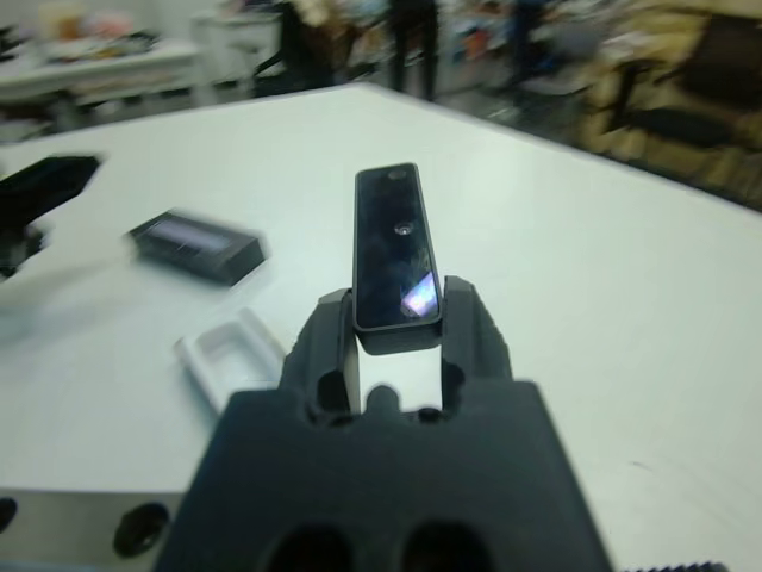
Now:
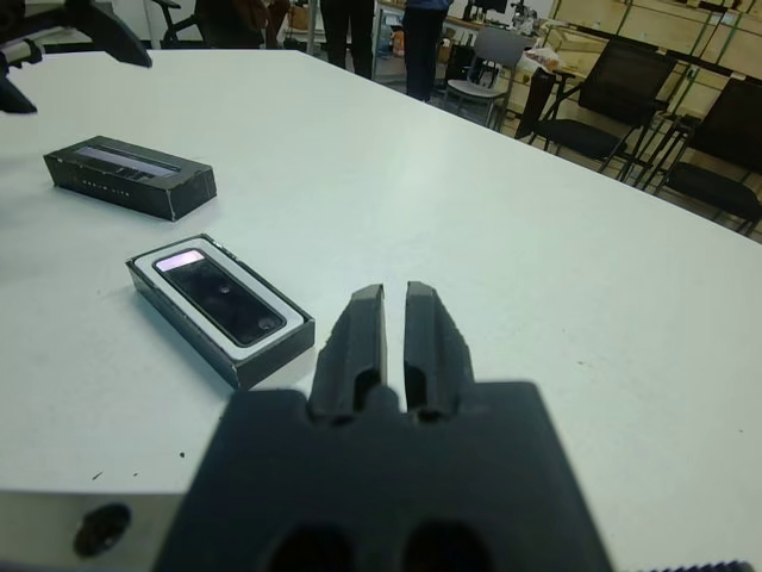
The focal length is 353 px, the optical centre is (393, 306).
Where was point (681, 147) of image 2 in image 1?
out of view
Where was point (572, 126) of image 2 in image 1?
[665, 116]
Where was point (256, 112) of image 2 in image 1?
[314, 160]
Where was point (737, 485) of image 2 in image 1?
out of view
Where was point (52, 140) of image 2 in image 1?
[140, 208]
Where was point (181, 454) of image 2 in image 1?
hidden
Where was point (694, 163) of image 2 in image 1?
out of view
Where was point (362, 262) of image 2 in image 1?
hidden
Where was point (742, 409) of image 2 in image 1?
out of view
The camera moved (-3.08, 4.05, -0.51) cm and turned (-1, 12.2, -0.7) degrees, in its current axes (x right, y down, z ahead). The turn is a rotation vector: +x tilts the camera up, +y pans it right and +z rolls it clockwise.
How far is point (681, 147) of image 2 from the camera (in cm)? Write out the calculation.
Same point in image 1: out of view, so can't triangulate
Depth by eye ≈ 194.2 cm
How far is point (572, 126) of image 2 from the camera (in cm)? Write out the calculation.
Same point in image 1: (665, 116)
Lens distortion: small
Corrected for the turn = (665, 116) rotated by (1, -12.2, 0.7) degrees = (564, 135)
Parallax in y = 135 - 126 = 9 px, too small to triangulate
Depth by eye ≈ 211.2 cm
